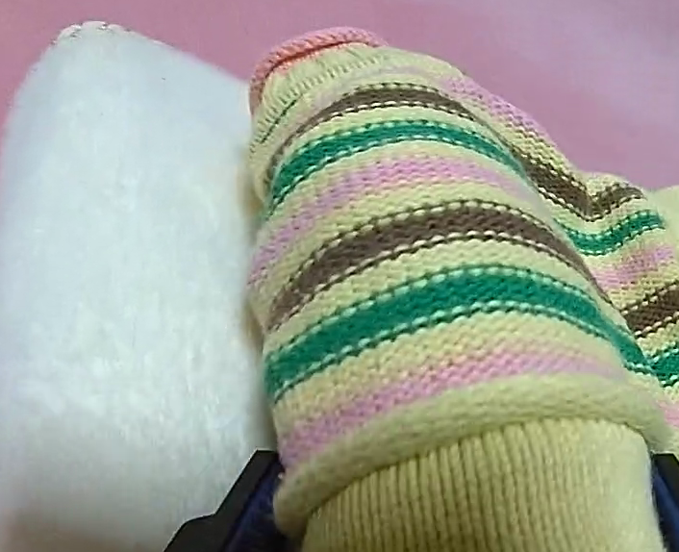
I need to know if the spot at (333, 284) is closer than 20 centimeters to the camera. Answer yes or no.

Yes

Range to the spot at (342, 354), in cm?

Roughly 8.6 centimeters

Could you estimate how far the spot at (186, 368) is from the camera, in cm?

Roughly 11.7 centimeters

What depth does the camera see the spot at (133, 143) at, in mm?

Roughly 149 millimeters

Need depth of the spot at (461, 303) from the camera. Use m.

Roughly 0.082 meters

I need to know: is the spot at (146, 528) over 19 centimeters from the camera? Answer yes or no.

No

